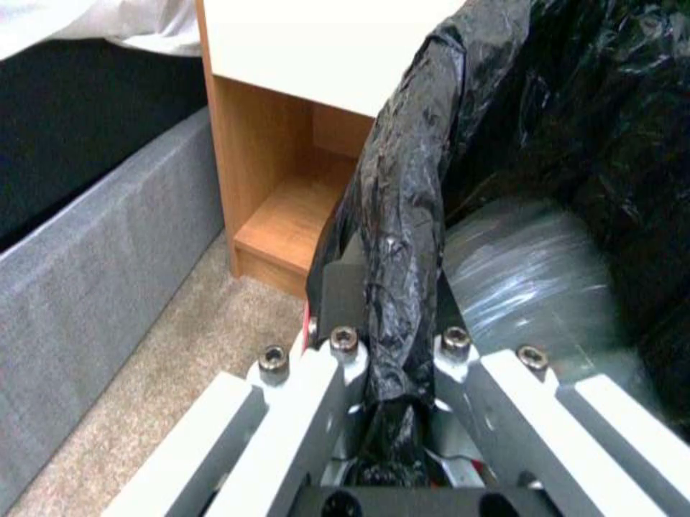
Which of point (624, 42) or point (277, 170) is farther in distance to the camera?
point (277, 170)

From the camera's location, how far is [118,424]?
1.544 feet

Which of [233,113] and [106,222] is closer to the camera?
[106,222]

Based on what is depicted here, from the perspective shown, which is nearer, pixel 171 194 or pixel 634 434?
pixel 634 434

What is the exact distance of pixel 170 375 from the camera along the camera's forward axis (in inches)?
20.53

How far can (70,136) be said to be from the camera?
42.6cm

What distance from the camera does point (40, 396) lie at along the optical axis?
0.404 meters

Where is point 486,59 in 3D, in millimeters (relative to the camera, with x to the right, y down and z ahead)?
(52, -55, 129)

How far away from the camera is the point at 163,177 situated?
0.537m

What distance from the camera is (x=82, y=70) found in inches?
16.45

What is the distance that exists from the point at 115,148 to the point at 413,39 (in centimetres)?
42.0

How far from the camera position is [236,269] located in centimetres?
64.7

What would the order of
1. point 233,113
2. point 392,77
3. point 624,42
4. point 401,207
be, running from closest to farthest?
point 401,207 < point 624,42 < point 392,77 < point 233,113

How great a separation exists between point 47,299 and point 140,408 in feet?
0.531

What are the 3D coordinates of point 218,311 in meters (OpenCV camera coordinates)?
(-0.217, 0.069, 0.603)

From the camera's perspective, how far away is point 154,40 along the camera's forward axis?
46.9 cm

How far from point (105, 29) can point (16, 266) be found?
223mm

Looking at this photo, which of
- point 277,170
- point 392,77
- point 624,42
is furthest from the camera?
point 277,170

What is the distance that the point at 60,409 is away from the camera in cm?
43.0

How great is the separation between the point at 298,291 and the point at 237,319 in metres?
0.110

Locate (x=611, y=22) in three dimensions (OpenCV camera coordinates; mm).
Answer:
(118, -78, 154)

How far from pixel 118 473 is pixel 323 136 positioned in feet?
2.027

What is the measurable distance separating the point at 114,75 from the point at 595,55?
0.527 metres
